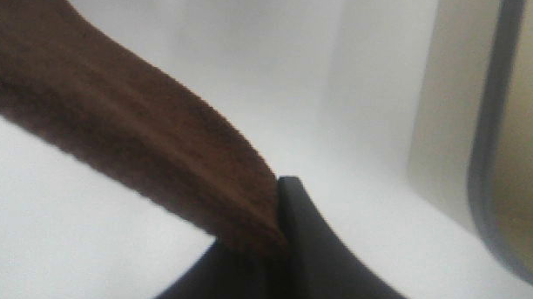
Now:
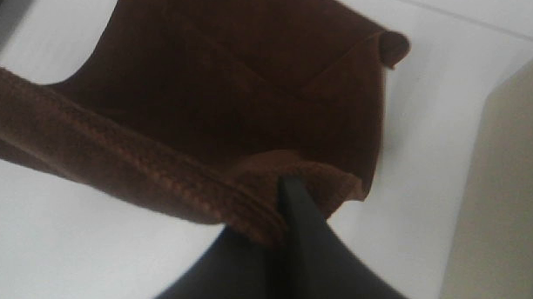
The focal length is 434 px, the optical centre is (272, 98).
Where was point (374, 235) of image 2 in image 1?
[372, 31]
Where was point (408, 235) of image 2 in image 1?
[406, 26]
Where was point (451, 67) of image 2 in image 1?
out of view
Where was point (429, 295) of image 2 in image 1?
[432, 78]
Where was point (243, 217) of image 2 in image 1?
on the gripper
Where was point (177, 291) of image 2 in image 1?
on the gripper
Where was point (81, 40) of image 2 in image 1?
out of view
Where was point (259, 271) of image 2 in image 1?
on the gripper
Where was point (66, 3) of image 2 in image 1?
out of view
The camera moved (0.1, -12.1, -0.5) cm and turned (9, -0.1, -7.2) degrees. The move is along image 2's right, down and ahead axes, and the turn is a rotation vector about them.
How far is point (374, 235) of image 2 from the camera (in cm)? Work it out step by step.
In image 1: (372, 31)
Lens distortion: small
Without the rotation = (372, 31) rotated by (-9, 0.1, 7.2) degrees = (375, 112)
Parallax in y = 112 − 235 = -123 px
Pixels from centre = 112 − 98 = 14 px
Depth = (focal length × move down − pixels from centre × move ahead) ÷ parallax = (434 × (-12.1) − 14 × (-0.5)) ÷ (-123) = (-5251.4 − (-7)) ÷ (-123) = -5244.4 ÷ (-123) = 42.6 cm
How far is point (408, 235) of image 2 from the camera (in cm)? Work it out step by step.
In image 1: (406, 26)
Lens distortion: small
Without the rotation = (406, 26) rotated by (-9, 0.1, 7.2) degrees = (409, 112)
Parallax in y = 112 − 235 = -123 px
Pixels from centre = 112 − 98 = 14 px
Depth = (focal length × move down − pixels from centre × move ahead) ÷ parallax = (434 × (-12.1) − 14 × (-0.5)) ÷ (-123) = (-5251.4 − (-7)) ÷ (-123) = -5244.4 ÷ (-123) = 42.6 cm
